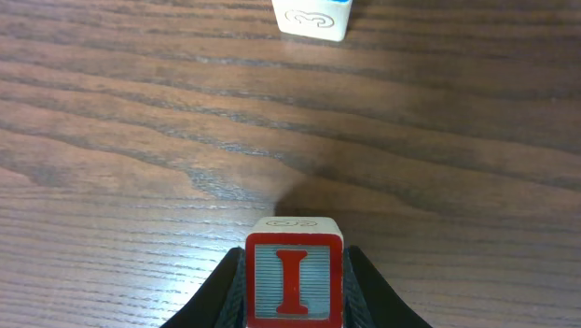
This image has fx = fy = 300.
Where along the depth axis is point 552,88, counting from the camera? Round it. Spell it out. Twelve centimetres.
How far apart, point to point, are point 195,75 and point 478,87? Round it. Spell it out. Thirteen centimetres.
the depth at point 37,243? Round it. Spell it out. Fourteen centimetres.
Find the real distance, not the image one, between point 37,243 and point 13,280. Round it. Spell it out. Two centimetres.
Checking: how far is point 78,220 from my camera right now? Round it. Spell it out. Fourteen centimetres.
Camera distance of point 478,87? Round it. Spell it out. Thirteen centimetres.
